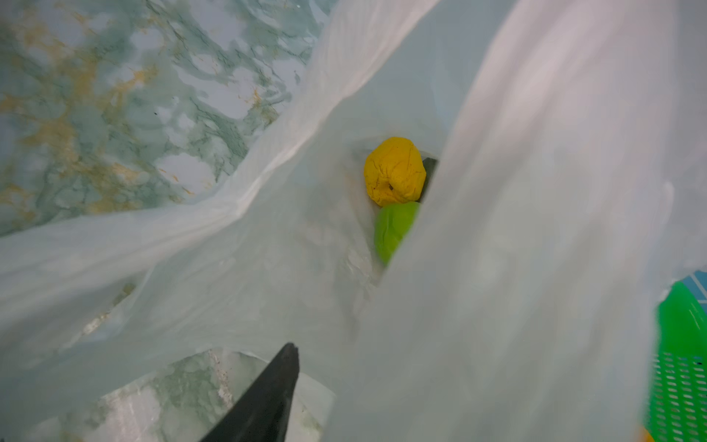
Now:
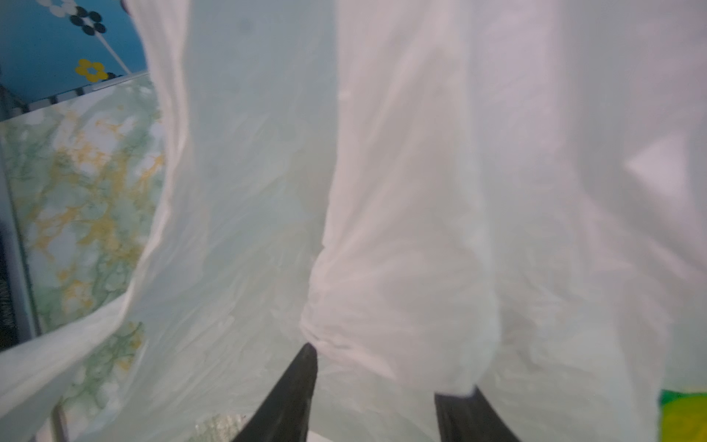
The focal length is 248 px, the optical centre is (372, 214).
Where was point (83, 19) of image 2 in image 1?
out of view
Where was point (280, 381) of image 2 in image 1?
on the gripper
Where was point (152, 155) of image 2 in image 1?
[131, 68]
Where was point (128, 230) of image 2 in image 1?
[91, 143]
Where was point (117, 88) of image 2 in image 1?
out of view
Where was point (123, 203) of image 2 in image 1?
[87, 111]
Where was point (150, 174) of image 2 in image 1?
[126, 88]
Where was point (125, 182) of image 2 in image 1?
[90, 86]
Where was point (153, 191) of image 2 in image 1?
[128, 108]
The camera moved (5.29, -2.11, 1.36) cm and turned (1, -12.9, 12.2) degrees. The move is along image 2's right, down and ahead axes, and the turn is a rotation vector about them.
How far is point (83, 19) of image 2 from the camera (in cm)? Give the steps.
In image 1: out of view, so can't triangulate
Estimated depth ≈ 33.2 cm
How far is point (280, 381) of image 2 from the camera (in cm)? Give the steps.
In image 1: it moves with the camera, so can't triangulate
Estimated depth ≈ 7.0 cm
